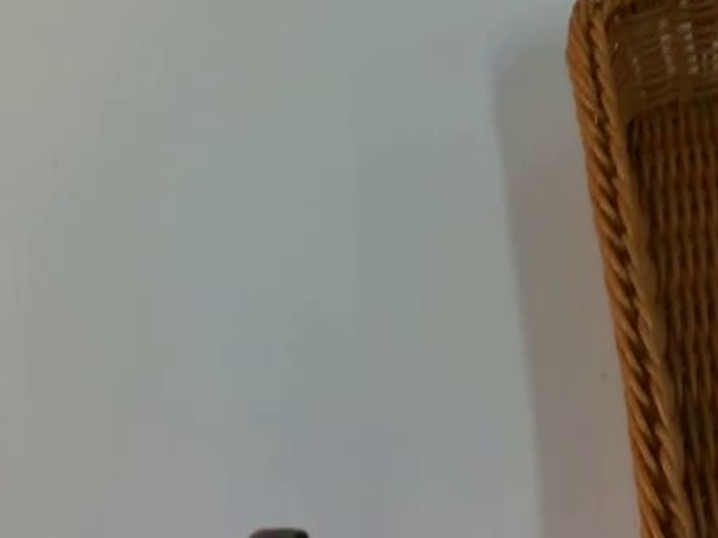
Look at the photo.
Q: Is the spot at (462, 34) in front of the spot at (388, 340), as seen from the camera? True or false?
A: False.
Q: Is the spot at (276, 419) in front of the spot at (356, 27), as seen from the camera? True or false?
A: True.
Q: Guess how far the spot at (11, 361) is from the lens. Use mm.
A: 447 millimetres.
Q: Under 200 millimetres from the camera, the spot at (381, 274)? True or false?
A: False.
